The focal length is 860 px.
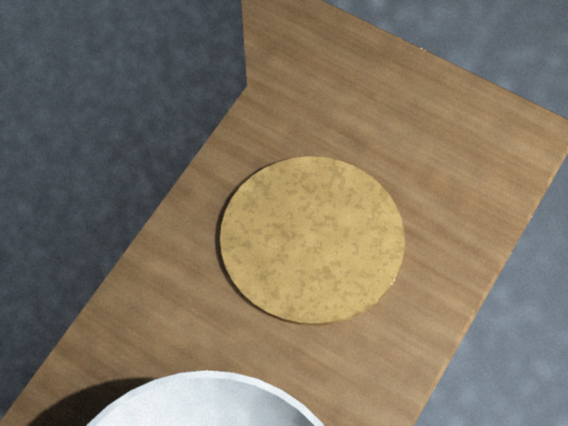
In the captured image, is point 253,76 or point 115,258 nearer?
point 115,258

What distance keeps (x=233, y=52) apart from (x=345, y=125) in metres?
0.078

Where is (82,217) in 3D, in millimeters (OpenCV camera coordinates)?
(-92, 2, 394)

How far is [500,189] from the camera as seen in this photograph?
1.556 feet

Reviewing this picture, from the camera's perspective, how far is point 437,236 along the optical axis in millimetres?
461

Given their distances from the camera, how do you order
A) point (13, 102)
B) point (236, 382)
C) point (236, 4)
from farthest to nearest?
point (236, 4)
point (236, 382)
point (13, 102)

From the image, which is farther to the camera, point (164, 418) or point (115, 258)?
point (115, 258)

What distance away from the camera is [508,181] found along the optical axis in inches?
18.77

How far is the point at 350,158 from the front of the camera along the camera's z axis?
1.587 feet

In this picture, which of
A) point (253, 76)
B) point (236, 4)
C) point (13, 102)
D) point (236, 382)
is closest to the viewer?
point (13, 102)

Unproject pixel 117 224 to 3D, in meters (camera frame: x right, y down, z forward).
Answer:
(-0.084, 0.006, 0.433)

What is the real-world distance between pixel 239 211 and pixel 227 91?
7.1cm

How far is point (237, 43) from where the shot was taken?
0.463 meters

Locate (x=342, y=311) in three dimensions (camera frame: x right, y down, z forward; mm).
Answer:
(30, 50, 438)

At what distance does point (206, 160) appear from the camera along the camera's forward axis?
0.483 meters

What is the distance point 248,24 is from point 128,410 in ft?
0.836

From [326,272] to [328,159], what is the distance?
6.9 cm

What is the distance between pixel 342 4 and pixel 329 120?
1054mm

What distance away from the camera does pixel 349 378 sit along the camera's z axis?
0.426 m

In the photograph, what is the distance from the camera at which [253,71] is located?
0.512 metres

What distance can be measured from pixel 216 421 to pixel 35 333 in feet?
0.312

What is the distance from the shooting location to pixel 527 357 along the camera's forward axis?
1207mm
